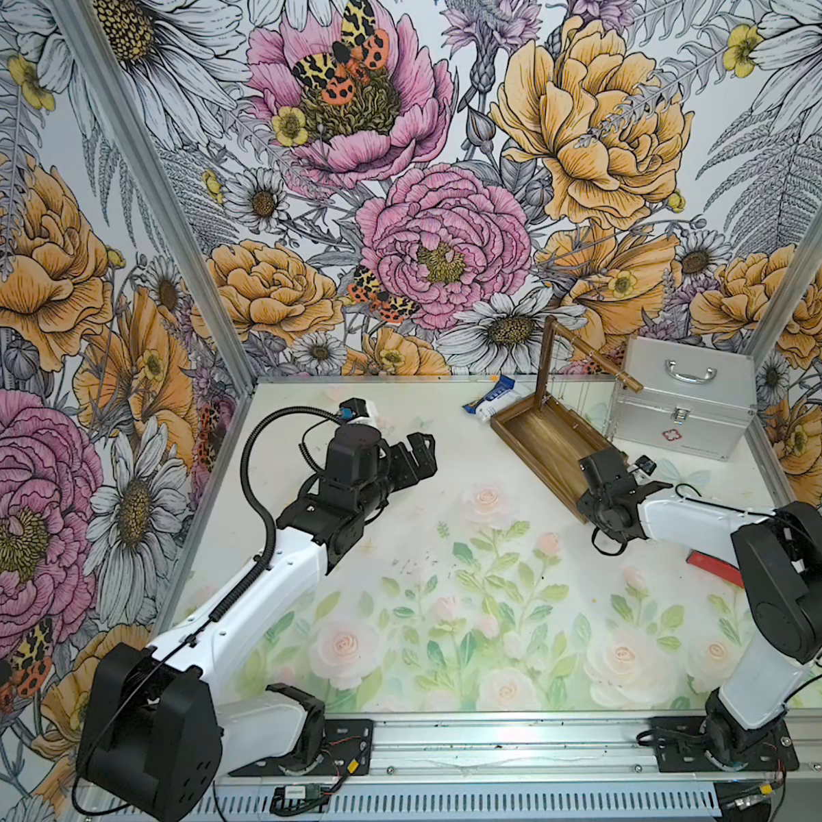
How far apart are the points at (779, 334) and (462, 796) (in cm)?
107.5
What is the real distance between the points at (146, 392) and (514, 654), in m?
0.767
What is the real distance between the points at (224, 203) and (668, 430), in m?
0.956
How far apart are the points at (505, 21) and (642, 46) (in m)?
0.209
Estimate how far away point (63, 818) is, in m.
0.709
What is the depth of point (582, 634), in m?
0.865
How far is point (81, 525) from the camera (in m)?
0.751
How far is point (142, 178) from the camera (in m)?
0.877
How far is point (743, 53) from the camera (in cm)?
78.0
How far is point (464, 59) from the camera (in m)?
0.788
